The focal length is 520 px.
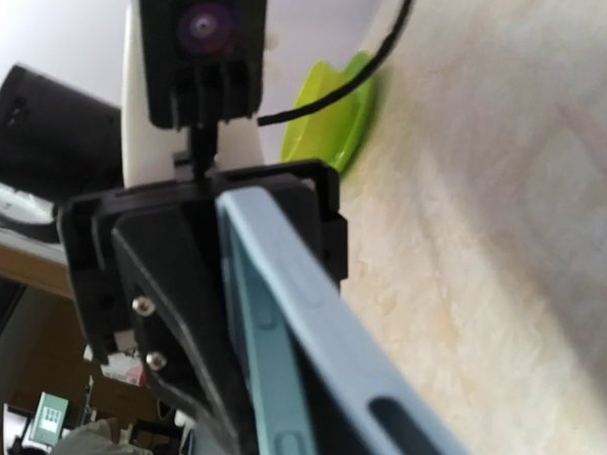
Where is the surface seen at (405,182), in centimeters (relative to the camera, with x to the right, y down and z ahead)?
(7.0, -3.1, 35.1)

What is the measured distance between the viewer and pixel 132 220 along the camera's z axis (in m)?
0.147

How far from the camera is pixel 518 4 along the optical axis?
27.1cm

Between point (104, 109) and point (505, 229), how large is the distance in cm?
19.3

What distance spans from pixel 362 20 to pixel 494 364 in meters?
0.540

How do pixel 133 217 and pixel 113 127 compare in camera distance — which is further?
pixel 113 127

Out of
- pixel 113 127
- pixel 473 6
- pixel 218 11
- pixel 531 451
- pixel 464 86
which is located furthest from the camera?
pixel 473 6

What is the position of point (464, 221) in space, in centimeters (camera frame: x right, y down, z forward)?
(8.4, -0.3, 26.3)

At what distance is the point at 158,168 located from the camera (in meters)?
0.178

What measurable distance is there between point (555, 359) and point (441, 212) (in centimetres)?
13.1

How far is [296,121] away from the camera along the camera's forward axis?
1.807 feet

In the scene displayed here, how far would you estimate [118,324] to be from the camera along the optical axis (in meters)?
0.176

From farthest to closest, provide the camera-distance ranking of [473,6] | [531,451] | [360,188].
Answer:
[360,188] > [473,6] > [531,451]

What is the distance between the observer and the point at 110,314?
0.564 ft

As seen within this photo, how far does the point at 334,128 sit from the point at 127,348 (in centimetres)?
32.7

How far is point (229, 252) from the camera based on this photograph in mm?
127

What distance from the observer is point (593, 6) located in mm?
205

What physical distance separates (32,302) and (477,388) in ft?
17.828

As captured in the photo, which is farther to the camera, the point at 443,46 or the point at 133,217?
the point at 443,46

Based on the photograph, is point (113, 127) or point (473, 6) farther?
point (473, 6)

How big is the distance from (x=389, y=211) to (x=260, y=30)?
0.792 ft

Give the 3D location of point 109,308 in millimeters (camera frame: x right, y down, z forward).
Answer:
(-67, 28, 171)

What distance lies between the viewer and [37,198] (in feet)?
0.744
